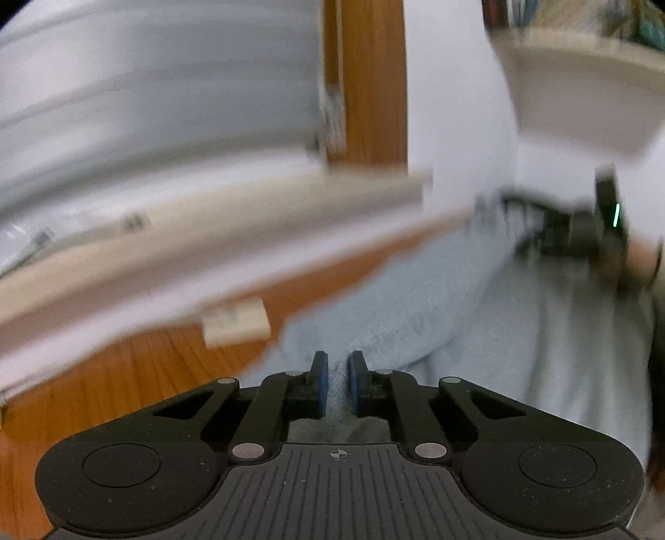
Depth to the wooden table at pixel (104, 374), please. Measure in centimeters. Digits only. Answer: 22.6
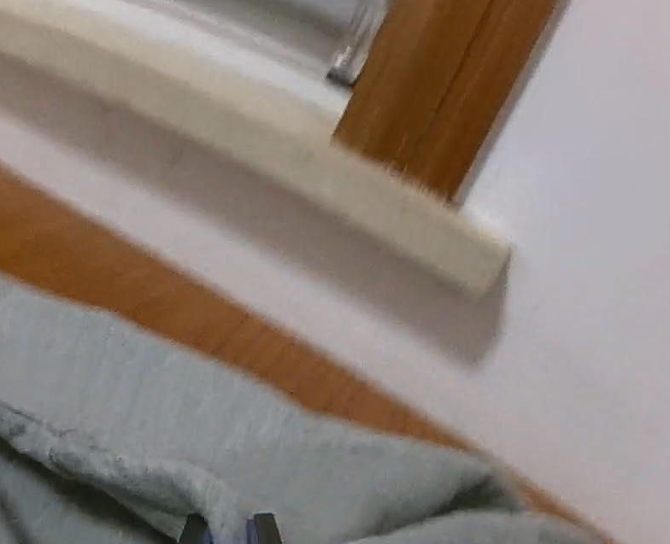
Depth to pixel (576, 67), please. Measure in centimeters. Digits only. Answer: 30.9
